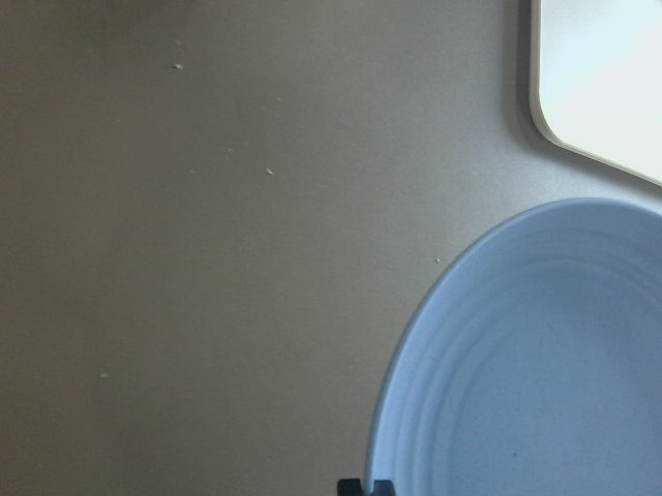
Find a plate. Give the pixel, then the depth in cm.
(x=538, y=363), 20 centimetres
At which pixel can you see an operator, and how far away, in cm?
I can't spot any operator.
